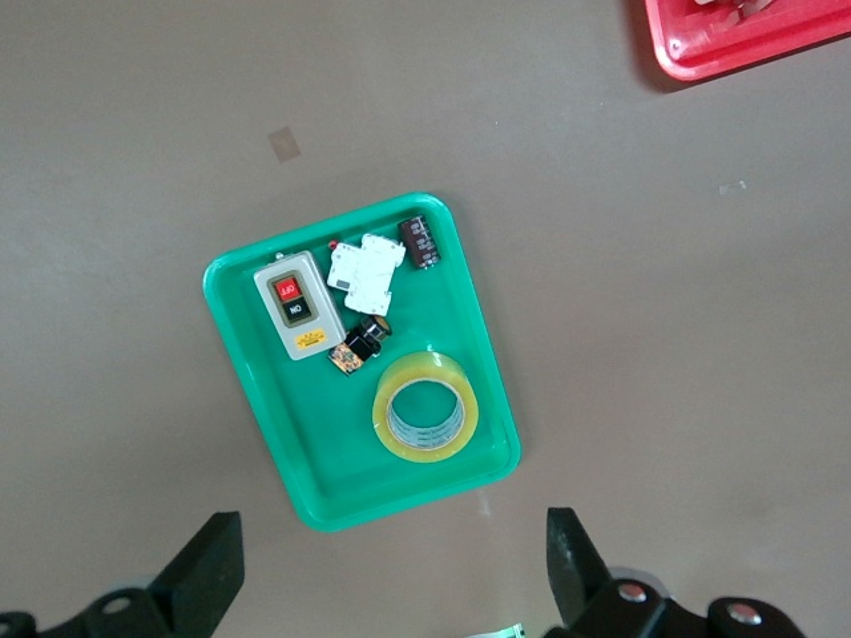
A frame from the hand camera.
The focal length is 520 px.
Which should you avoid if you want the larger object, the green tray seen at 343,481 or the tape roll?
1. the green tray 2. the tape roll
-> 2
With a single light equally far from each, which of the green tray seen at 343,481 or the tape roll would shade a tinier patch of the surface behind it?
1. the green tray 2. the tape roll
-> 2
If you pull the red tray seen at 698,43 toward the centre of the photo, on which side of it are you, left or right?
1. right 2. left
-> 2
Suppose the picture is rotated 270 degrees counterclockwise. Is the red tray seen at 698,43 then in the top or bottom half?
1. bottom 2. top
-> 1
